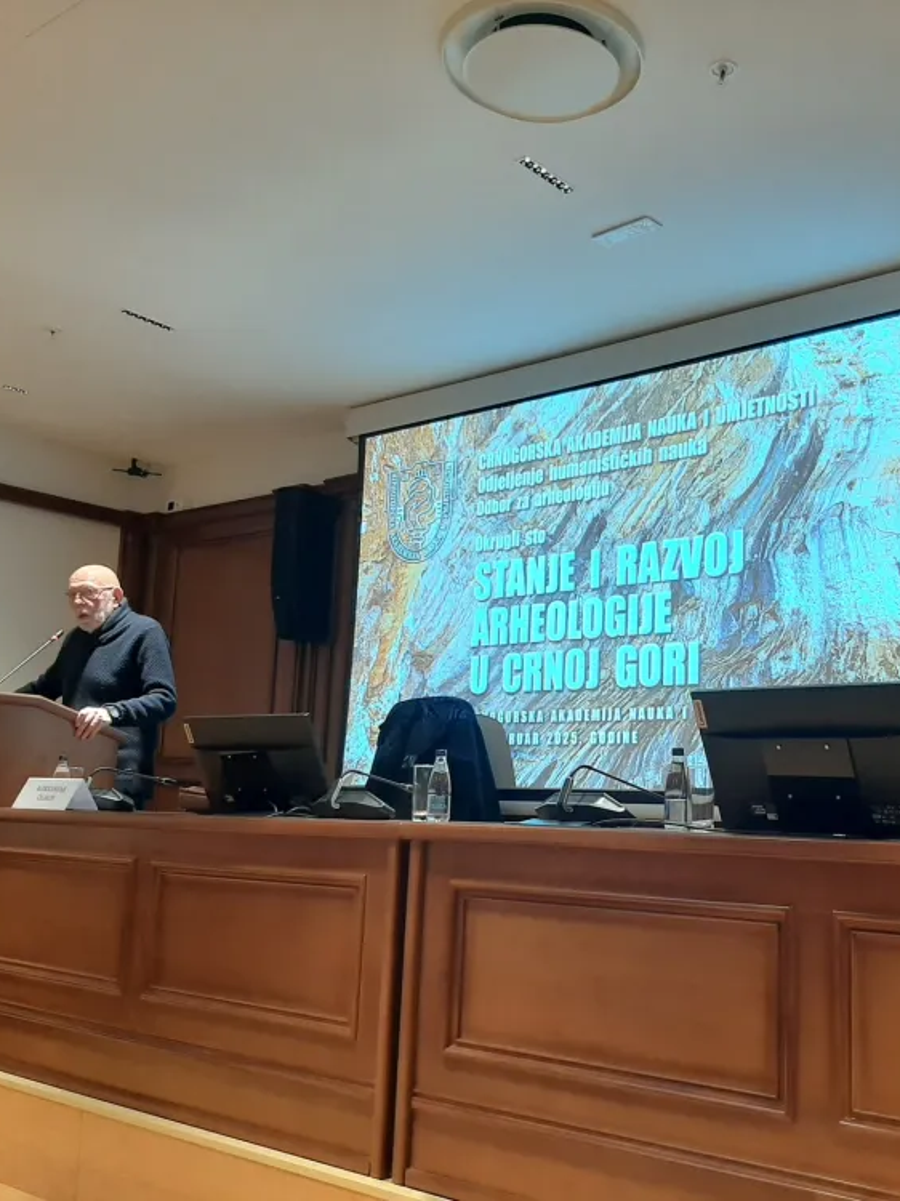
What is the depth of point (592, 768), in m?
3.014
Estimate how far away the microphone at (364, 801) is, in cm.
325.3
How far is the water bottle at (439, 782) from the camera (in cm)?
300.6
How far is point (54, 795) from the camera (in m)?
3.723
